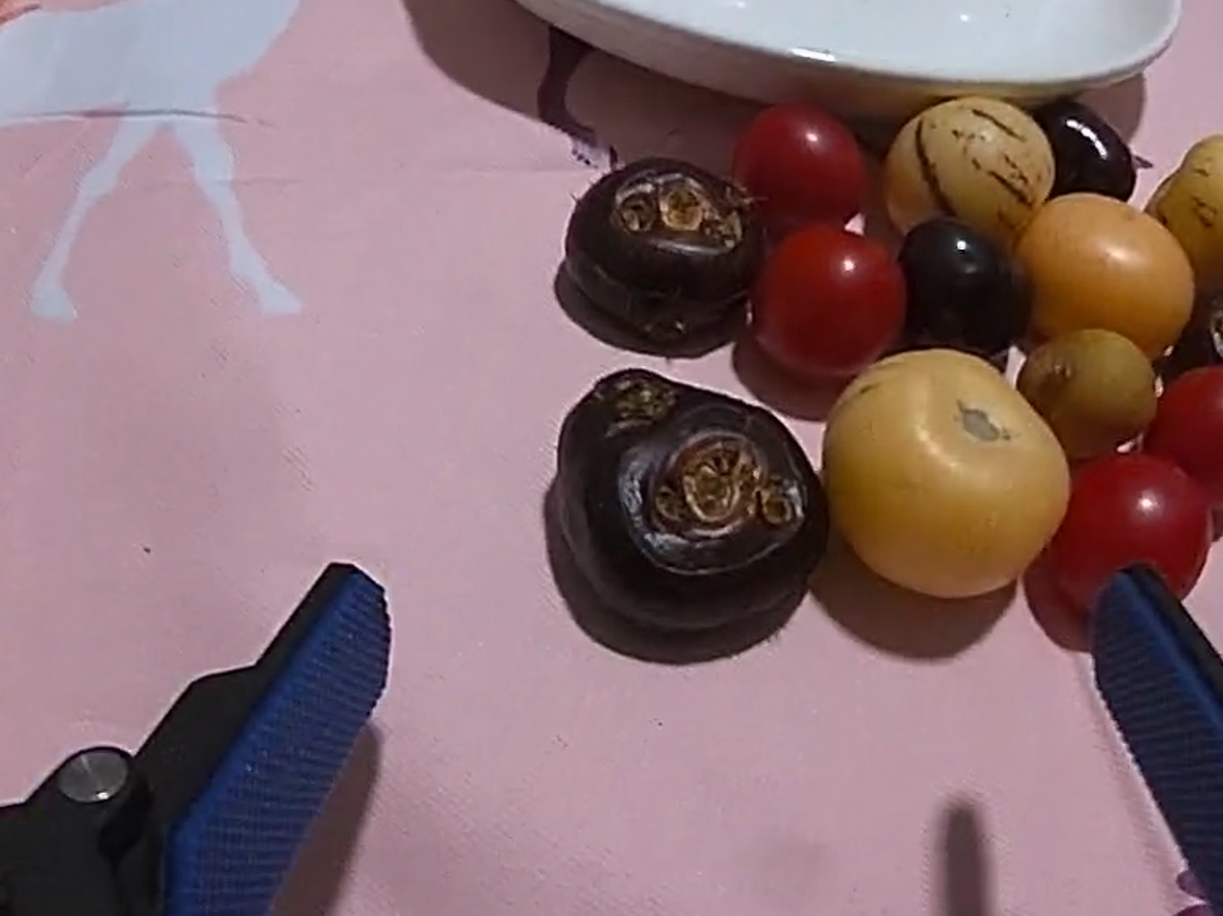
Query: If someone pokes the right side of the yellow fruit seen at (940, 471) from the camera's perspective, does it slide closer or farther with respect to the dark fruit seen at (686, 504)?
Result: closer
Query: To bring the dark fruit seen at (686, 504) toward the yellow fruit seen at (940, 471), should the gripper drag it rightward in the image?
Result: yes
